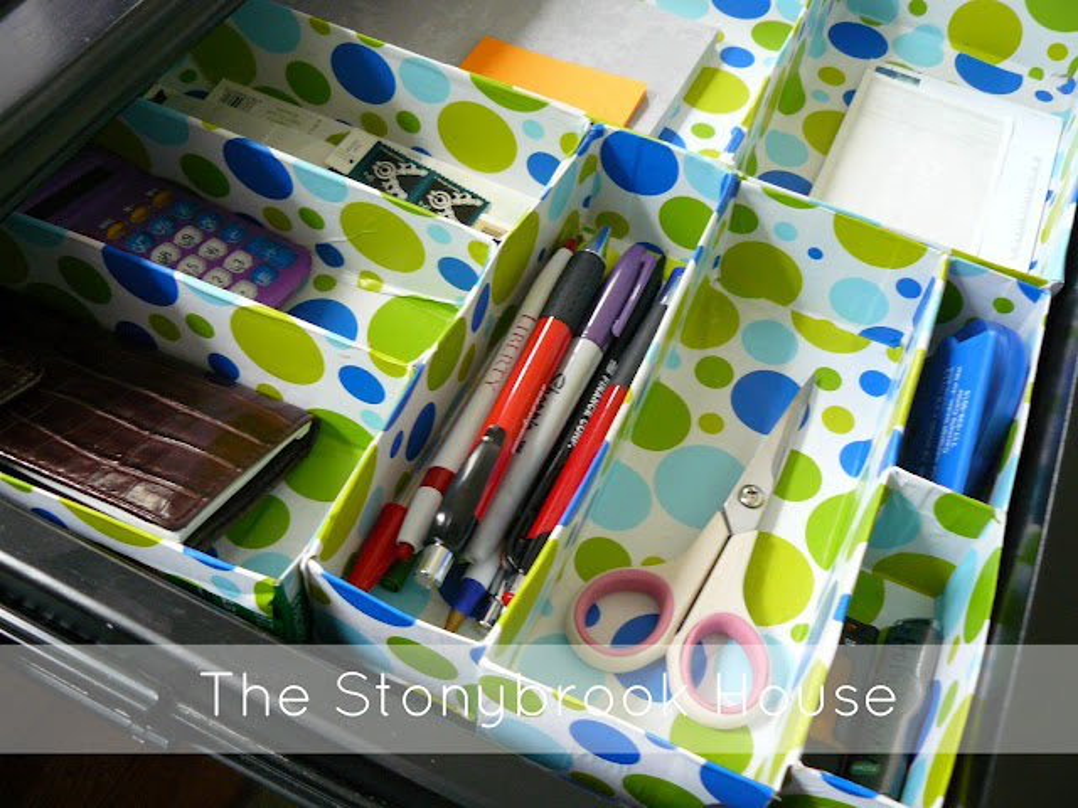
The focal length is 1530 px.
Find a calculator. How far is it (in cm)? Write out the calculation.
Position in the image: (169, 228)
Edge pixels: (48, 180), (304, 281)
Span in pixels = √((304 − 48)² + (281 − 180)²) = 275 px
True span ≈ 10.6 cm
Depth = focal length × true span ÷ span in pixels = 1530 × 10.6 ÷ 275 = 59.0 cm
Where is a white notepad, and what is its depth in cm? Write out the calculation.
Position in the image: (944, 165)
Edge pixels: (839, 132), (1045, 196)
Span in pixels = √((1045 − 839)² + (196 − 132)²) = 216 px
True span ≈ 9.4 cm
Depth = focal length × true span ÷ span in pixels = 1530 × 9.4 ÷ 216 = 66.6 cm
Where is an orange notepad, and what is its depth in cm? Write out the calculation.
Position in the image: (558, 79)
Edge pixels: (470, 53), (639, 103)
Span in pixels = √((639 − 470)² + (103 − 53)²) = 176 px
True span ≈ 7.6 cm
Depth = focal length × true span ÷ span in pixels = 1530 × 7.6 ÷ 176 = 66.1 cm
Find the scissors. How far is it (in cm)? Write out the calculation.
Position in the image: (699, 590)
Edge pixels: (642, 667), (811, 381)
Span in pixels = √((811 − 642)² + (667 − 381)²) = 332 px
True span ≈ 11.4 cm
Depth = focal length × true span ÷ span in pixels = 1530 × 11.4 ÷ 332 = 52.5 cm
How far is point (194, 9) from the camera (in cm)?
52.5
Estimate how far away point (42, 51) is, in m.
0.48
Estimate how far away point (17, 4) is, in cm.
48.9
